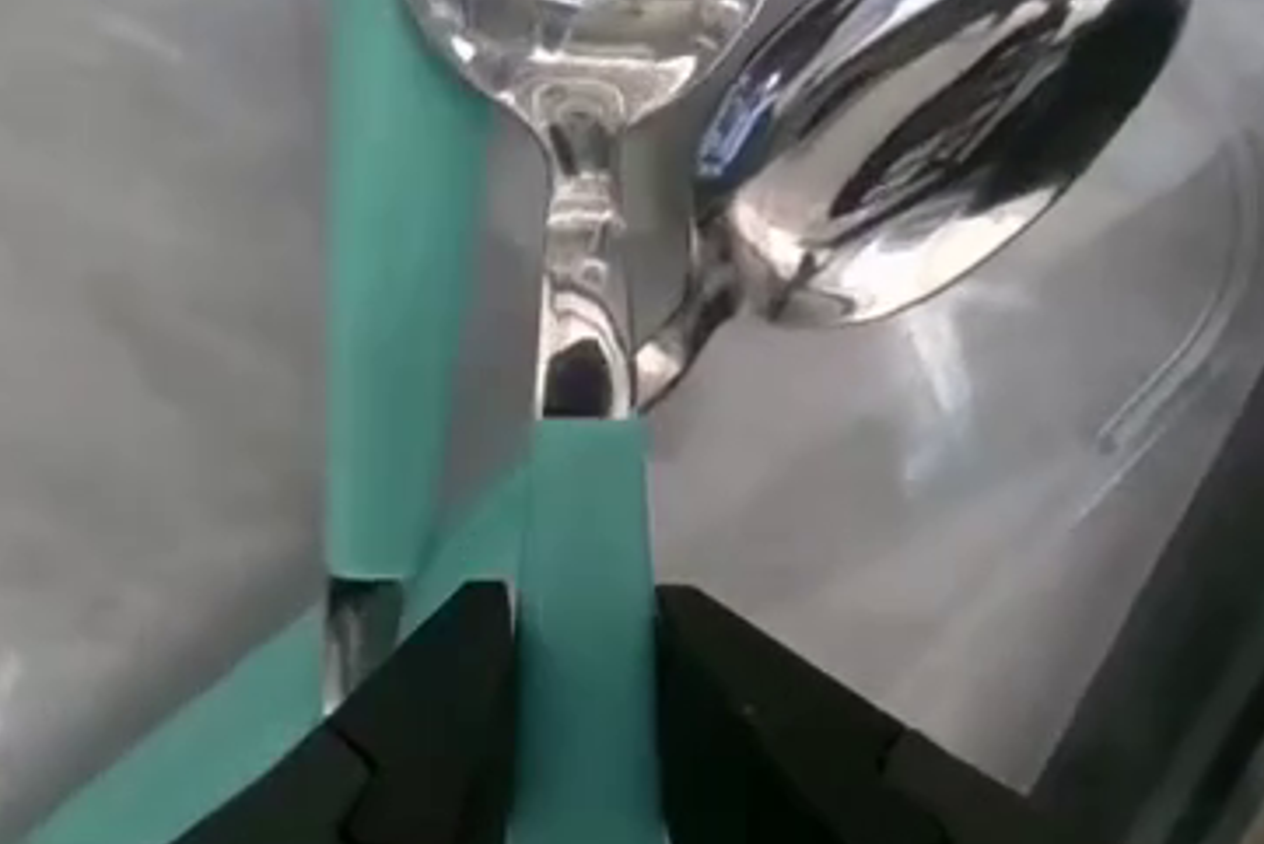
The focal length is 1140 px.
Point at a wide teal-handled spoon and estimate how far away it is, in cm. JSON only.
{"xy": [407, 117], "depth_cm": 11.8}
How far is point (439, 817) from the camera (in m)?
0.063
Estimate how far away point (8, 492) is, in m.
0.137
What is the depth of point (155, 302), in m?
0.133
